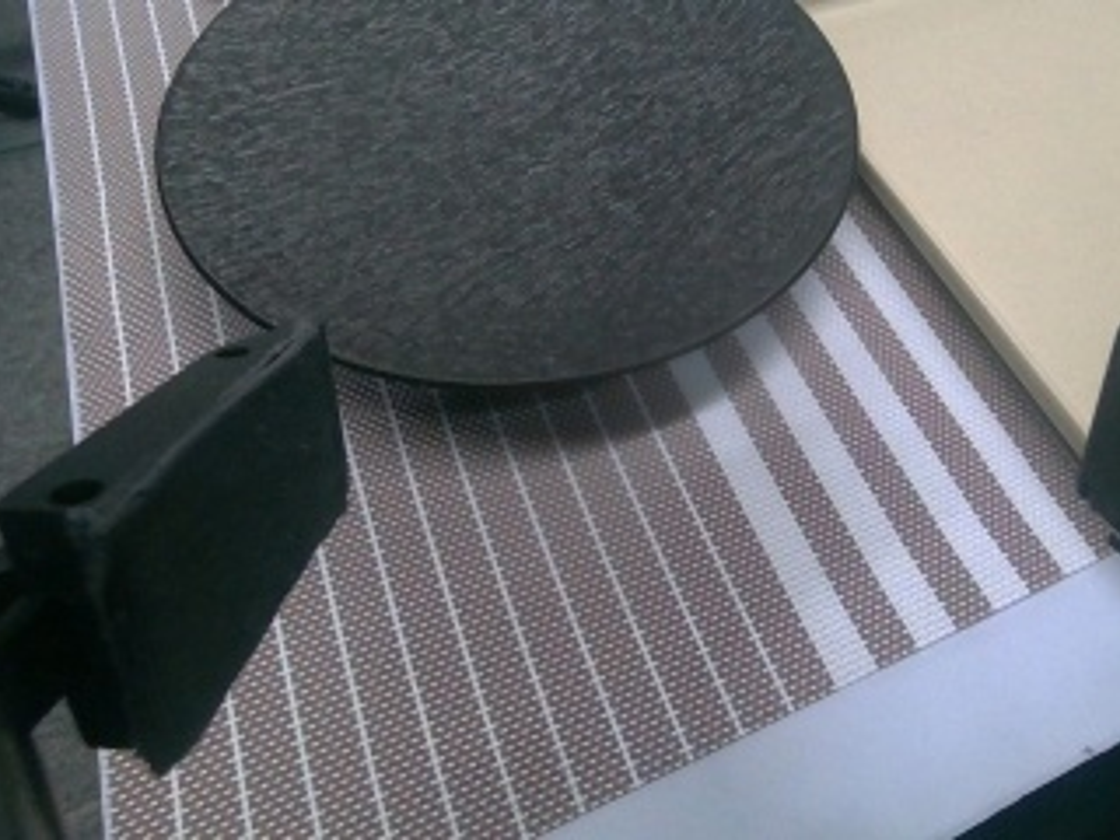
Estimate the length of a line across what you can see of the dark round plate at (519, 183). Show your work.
Real span ≈ 19.5 cm
Edges: (162, 192), (848, 192)
Span in the image = 848 - 162 = 686 px
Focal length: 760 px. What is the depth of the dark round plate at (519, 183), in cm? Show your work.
Depth = focal length × real span / span in the image = 760 × 19.5 / 686 = 21.6 cm
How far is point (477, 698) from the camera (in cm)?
17.2
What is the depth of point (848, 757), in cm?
17.1
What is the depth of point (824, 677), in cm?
17.9
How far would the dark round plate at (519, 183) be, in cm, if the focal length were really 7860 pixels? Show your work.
Depth = focal length × real span / span in the image = 7860 × 19.5 / 686 = 223.4 cm
